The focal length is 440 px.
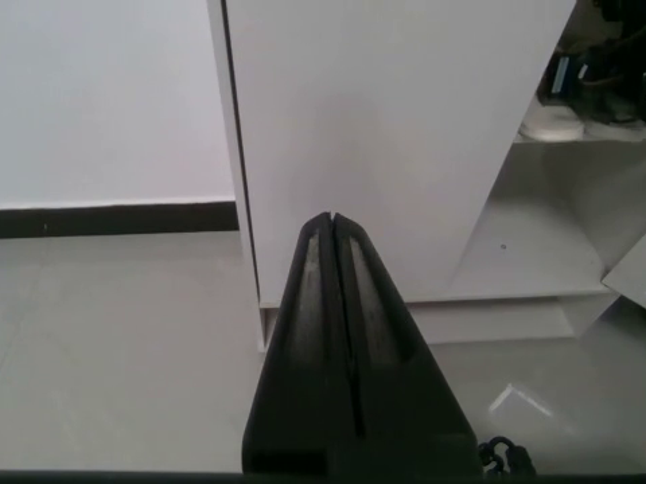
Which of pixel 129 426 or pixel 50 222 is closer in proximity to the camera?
pixel 129 426

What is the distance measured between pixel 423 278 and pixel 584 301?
11.68 inches

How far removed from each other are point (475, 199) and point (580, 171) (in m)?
0.295

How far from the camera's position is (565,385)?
625 millimetres

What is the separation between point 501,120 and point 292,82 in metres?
0.162

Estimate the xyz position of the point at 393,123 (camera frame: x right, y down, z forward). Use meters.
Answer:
(0.052, -0.089, 0.334)

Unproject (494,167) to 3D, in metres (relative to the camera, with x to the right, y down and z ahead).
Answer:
(0.143, -0.063, 0.379)

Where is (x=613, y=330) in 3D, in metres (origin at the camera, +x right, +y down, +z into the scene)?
(0.433, 0.132, 0.681)

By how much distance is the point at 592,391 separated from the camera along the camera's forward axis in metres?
0.623

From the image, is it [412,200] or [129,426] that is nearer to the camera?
[412,200]

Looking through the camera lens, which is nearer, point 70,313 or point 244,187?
point 244,187

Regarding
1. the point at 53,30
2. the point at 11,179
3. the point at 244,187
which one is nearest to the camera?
the point at 244,187

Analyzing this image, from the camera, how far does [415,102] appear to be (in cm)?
32.3

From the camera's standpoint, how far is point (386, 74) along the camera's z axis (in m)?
0.304

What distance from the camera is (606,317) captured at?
27.27 inches

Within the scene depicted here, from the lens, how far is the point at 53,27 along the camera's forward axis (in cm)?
48.5

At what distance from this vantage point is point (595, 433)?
58.9 centimetres

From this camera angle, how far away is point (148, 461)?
517 mm

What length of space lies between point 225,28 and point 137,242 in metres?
0.526

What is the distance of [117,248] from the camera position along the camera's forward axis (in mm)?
704

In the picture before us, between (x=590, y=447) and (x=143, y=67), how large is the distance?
741 mm

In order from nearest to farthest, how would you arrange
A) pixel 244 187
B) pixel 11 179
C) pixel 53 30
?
1. pixel 244 187
2. pixel 53 30
3. pixel 11 179

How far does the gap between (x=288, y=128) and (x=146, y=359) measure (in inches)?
16.91
